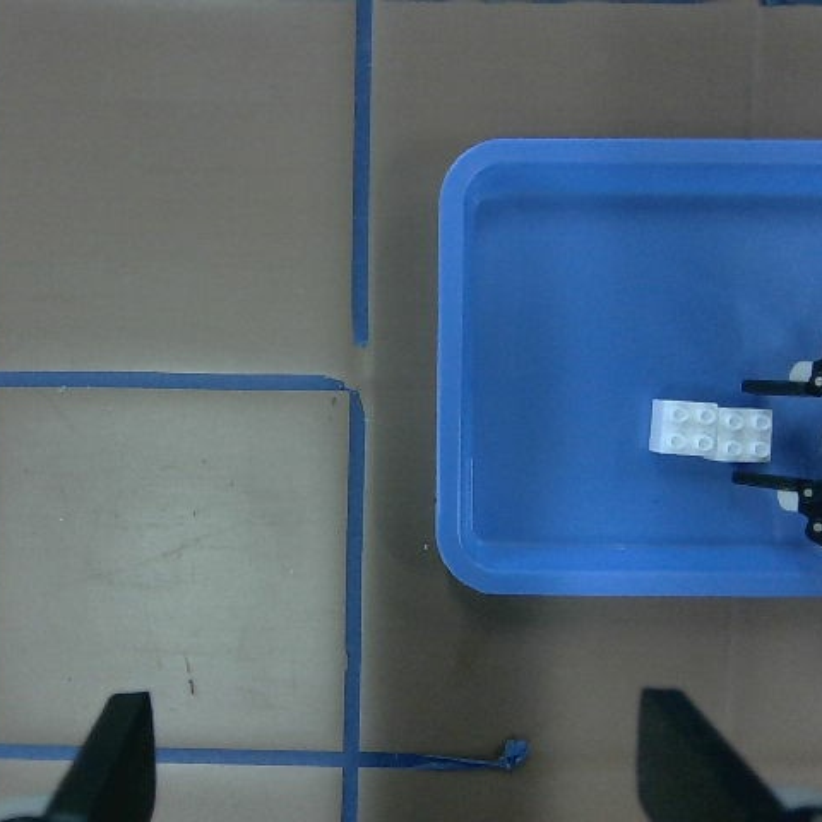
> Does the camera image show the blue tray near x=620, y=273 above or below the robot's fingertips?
above
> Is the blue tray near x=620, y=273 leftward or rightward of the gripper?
right
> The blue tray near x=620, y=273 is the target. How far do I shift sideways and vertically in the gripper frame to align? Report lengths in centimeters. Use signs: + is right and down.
16.0, -10.7
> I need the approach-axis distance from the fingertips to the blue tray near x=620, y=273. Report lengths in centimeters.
34.8
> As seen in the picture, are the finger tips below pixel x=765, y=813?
no
